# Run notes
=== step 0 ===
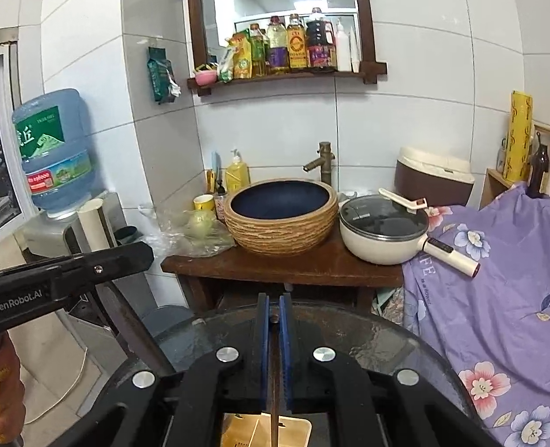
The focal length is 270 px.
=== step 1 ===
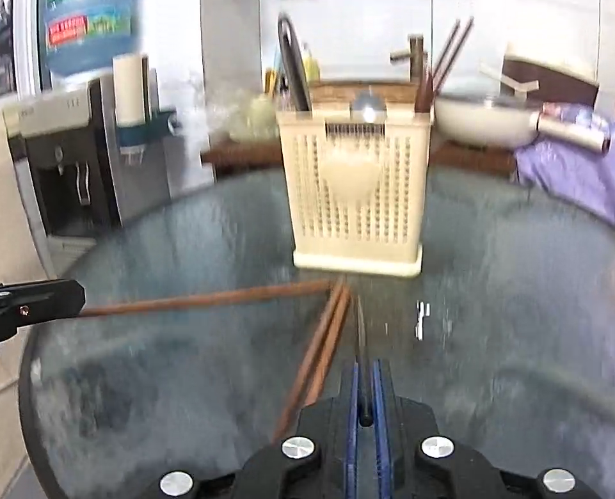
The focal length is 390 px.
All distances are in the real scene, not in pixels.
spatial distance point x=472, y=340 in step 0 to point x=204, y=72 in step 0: 49.7 in
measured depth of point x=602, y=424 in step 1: 7.5 in
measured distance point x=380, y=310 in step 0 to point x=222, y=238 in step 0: 22.9 in
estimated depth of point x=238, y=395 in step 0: 2.6 in
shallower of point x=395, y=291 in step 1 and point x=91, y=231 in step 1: point x=395, y=291 in step 1
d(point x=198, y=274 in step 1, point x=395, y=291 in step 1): 8.5 in
